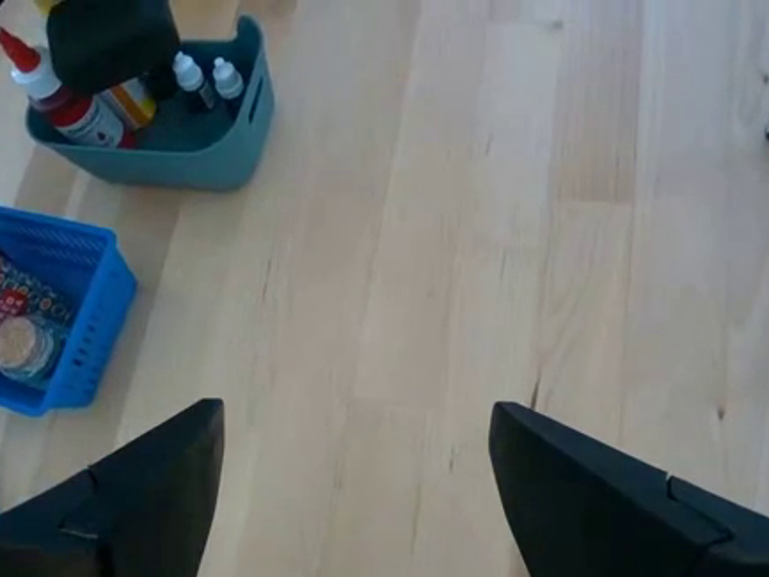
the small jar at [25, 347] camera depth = 0.319 meters
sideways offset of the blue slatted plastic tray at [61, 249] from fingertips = left 0.168 meters
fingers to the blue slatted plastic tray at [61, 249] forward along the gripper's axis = 0.271 meters
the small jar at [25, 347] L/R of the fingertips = left
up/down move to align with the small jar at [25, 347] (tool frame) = down 0.065 meters
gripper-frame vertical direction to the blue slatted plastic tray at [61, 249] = down
